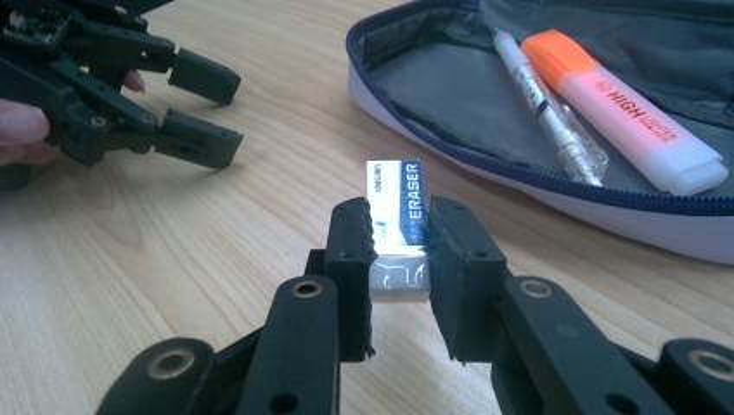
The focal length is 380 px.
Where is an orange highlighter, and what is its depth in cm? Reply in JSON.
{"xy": [625, 113], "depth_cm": 17.3}
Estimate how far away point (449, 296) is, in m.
0.079
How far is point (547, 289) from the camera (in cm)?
7.0
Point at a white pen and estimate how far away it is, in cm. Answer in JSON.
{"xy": [544, 108], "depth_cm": 18.3}
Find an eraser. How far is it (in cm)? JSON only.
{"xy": [399, 215], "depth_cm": 9.9}
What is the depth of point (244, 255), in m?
0.176
